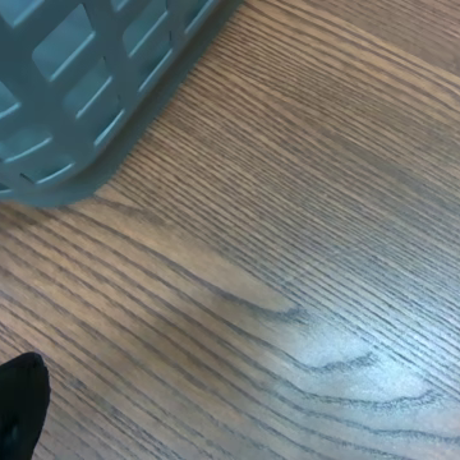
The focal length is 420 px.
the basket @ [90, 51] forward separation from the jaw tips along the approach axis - 7 cm
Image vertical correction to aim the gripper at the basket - Up
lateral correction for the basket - 5 cm left
